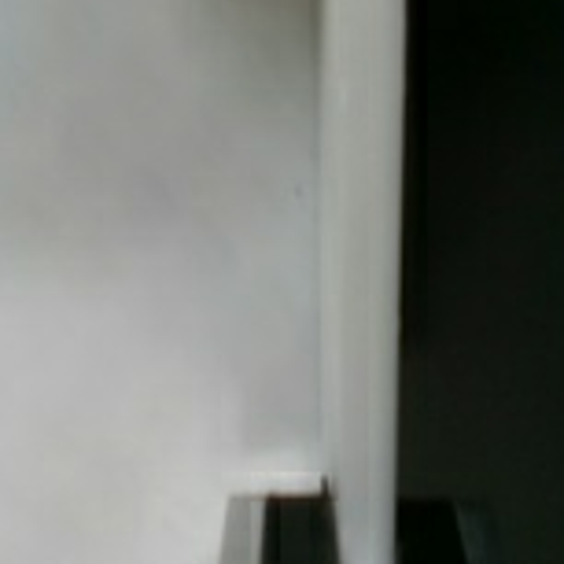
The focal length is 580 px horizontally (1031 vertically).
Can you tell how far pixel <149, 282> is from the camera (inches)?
About 4.2 inches.

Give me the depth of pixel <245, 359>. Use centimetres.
About 11.2 centimetres.

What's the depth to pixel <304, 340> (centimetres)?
About 11.1 centimetres.

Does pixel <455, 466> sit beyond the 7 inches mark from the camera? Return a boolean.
False

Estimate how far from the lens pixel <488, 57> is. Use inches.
About 3.6 inches.

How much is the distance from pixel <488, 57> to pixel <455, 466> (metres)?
About 0.042 metres.

